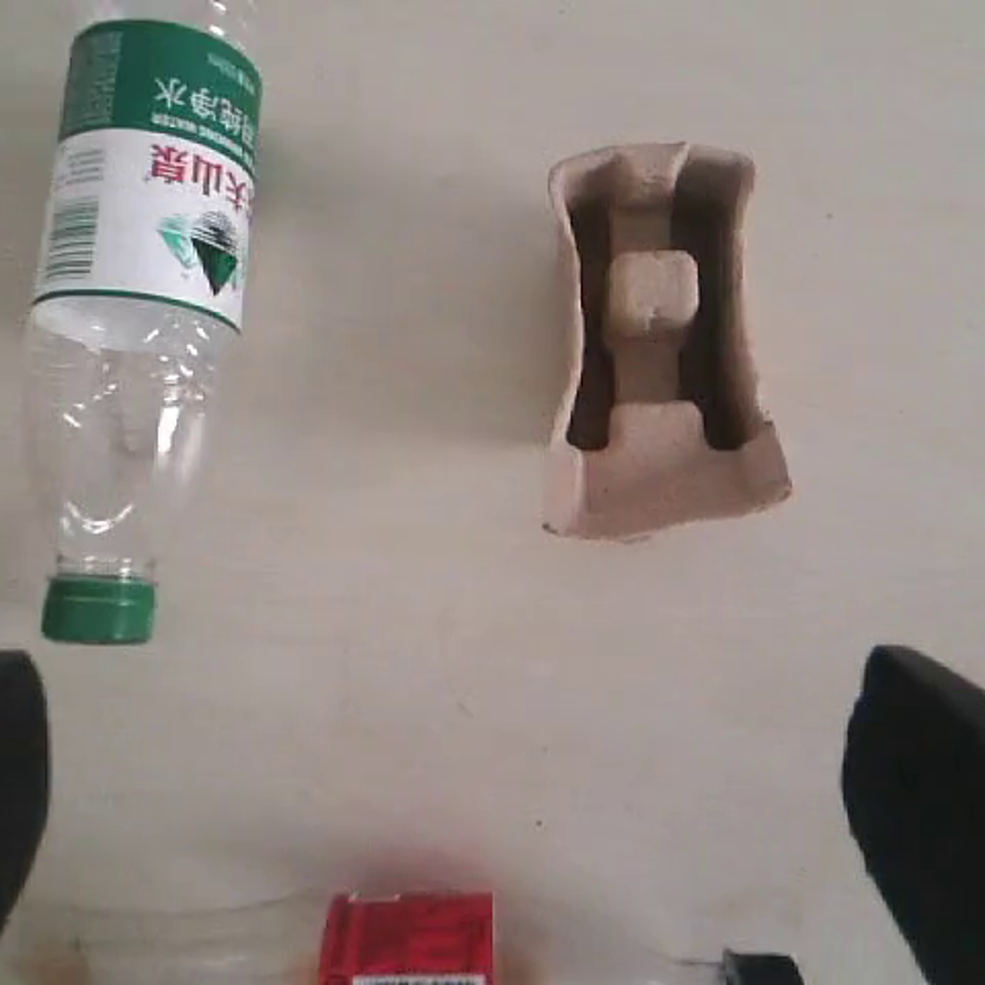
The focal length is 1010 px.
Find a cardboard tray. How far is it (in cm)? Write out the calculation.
Position in the image: (655, 349)
Edge pixels: (667, 144), (667, 526)
Size in pixels = 526 − 144 = 382 px
Physical size ≈ 11.7 cm
Distance from the camera = focal length × physical size ÷ size in pixels = 1010 × 11.7 ÷ 382 = 30.9 cm
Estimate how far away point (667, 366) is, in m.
0.307
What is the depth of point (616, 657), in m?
0.328
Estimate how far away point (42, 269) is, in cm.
31.3
